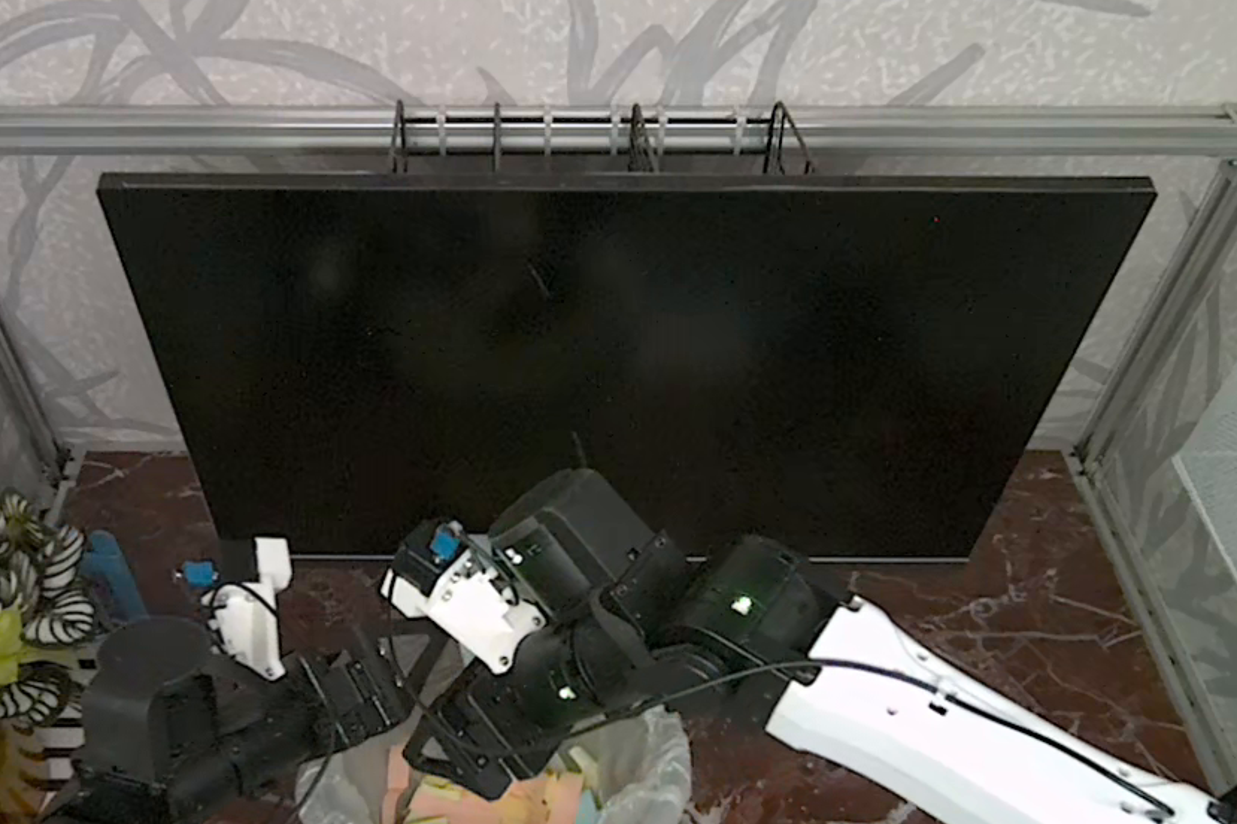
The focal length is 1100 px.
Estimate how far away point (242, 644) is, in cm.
66.2
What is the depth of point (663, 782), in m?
0.678
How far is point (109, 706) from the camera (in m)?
0.530
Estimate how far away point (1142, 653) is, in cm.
107.1
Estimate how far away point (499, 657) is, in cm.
62.5
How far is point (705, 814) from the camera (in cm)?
95.5
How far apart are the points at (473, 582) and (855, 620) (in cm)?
21.9
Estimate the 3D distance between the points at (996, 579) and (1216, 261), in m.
0.363
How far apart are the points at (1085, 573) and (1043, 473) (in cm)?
13.1
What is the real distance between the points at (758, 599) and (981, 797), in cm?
12.5
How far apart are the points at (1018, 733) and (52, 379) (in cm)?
105.8
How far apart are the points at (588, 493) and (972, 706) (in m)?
0.199
